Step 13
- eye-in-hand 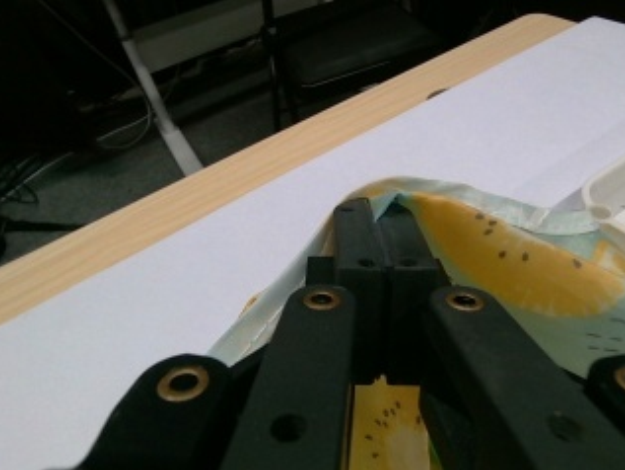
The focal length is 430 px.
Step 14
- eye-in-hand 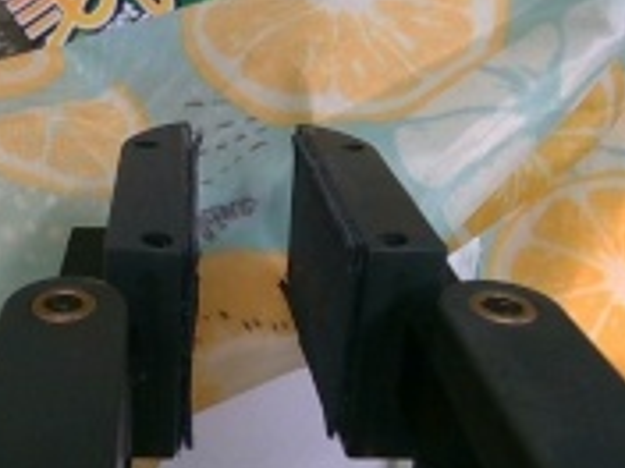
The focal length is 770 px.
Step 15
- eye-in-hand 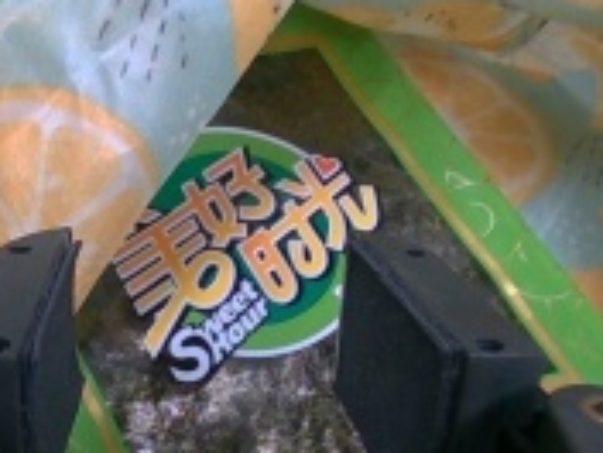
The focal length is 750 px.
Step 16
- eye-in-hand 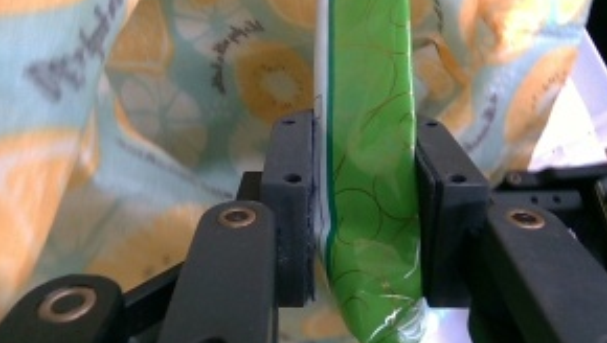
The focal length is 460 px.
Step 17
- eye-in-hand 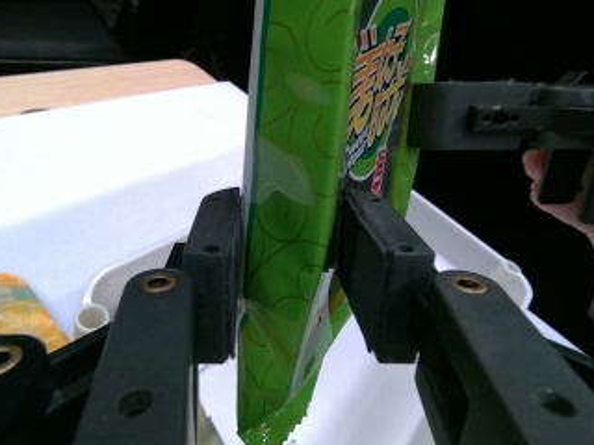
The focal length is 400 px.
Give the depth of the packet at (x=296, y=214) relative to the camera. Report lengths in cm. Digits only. 9.2
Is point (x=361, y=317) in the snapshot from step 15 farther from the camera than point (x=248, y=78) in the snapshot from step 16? No
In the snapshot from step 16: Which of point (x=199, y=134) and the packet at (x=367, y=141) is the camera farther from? point (x=199, y=134)
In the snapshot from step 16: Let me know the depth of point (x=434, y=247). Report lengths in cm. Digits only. 8.2
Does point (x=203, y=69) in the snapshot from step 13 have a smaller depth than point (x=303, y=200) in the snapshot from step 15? No
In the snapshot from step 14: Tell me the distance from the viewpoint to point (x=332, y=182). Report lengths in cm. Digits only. 8.7
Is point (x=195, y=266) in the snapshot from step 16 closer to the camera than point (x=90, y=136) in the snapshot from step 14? Yes
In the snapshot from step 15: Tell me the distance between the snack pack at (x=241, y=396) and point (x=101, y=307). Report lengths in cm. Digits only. 2.9
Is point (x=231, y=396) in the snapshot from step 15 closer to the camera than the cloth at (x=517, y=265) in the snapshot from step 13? Yes
